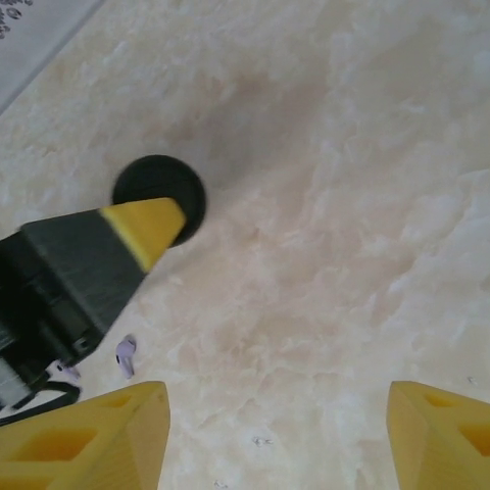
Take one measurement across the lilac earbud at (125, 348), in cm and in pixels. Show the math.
Actual span ≈ 3.3 cm
Edges: (123, 371), (127, 335)
Apparent span = √((127 − 123)² + (371 − 335)²) = 36 px
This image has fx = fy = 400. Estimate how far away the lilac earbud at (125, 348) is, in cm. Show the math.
Distance = focal length × actual span / apparent span = 400 × 3.3 / 36 = 36.7 cm
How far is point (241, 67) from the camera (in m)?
0.345
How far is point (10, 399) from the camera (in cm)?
15.9
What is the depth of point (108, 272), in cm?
17.4
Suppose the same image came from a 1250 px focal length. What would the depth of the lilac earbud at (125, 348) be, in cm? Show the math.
Distance = focal length × actual span / apparent span = 1250 × 3.3 / 36 = 114.6 cm
